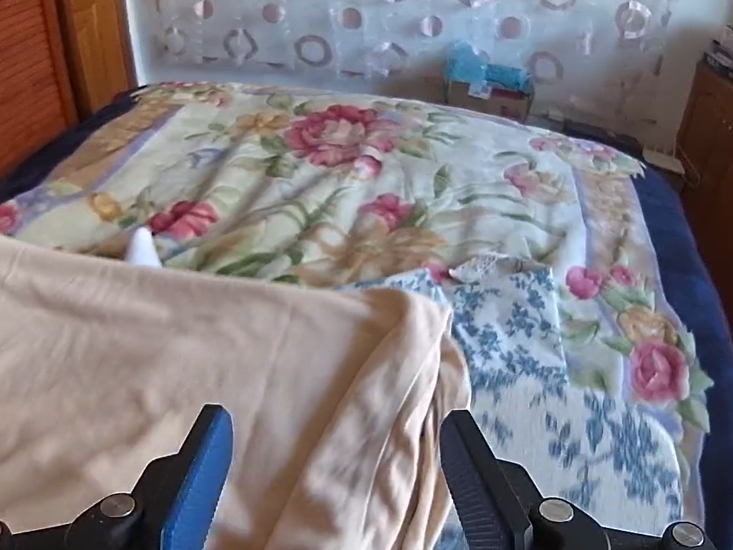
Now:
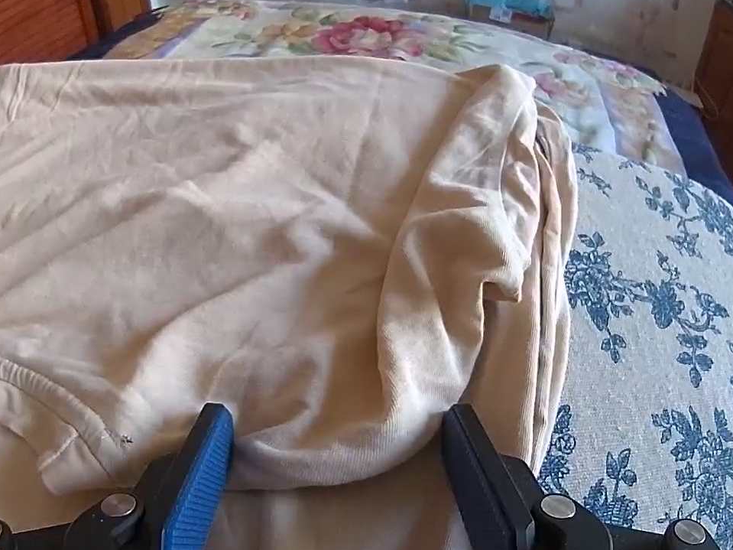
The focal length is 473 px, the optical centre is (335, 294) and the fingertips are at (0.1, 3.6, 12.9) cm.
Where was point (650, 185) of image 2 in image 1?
[561, 422]
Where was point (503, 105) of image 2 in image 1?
[396, 376]
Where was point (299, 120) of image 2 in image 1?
[199, 389]
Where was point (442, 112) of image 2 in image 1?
[337, 377]
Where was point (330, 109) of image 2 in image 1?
[229, 376]
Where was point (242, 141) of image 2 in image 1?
[148, 411]
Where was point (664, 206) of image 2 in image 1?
[569, 448]
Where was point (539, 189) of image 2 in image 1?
[413, 483]
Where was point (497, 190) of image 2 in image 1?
[365, 498]
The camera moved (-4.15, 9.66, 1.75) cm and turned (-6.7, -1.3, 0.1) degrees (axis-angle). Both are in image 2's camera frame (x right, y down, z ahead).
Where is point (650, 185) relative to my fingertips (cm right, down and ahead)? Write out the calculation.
Same point in image 1: (561, 422)
Lens distortion: too large to triangulate
Depth by eye ≈ 19.6 cm
Right of the camera ≈ 16.0 cm
Down from the camera ≈ -5.5 cm
From the fingertips = (right, down, depth) − fingertips = (16.0, -5.5, 19.6) − (0.1, 3.6, 12.9) = (15.9, -9.1, 6.7) cm
Is that point where the fingertips would close? no
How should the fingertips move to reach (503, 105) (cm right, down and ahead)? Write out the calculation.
Same point in image 1: (396, 376)
Lens distortion: too large to triangulate
Depth by eye ≈ 18.3 cm
Right of the camera ≈ 7.2 cm
Down from the camera ≈ -8.2 cm
From the fingertips = (right, down, depth) − fingertips = (7.2, -8.2, 18.3) − (0.1, 3.6, 12.9) = (7.1, -11.8, 5.4) cm
Is that point where the fingertips would close? no
